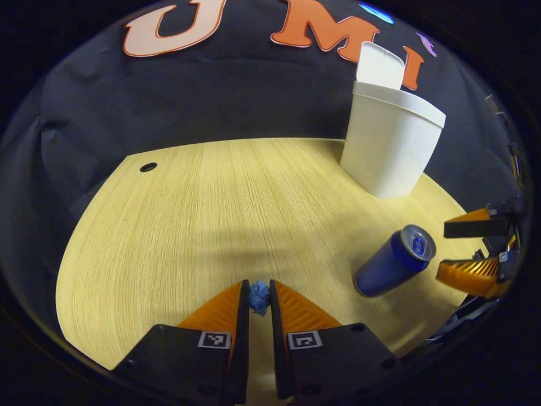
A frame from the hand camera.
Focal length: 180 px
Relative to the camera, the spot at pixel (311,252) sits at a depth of one hundred ninety-four millimetres.
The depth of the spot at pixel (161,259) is one hundred sixty-nine millimetres.
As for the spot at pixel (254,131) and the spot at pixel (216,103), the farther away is the spot at pixel (254,131).
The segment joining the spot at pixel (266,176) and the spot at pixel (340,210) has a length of one hundred thirty-four millimetres.
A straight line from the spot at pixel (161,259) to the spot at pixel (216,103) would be three hundred twenty-six millimetres long.
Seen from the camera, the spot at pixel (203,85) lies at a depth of two hundred fifty-nine millimetres.
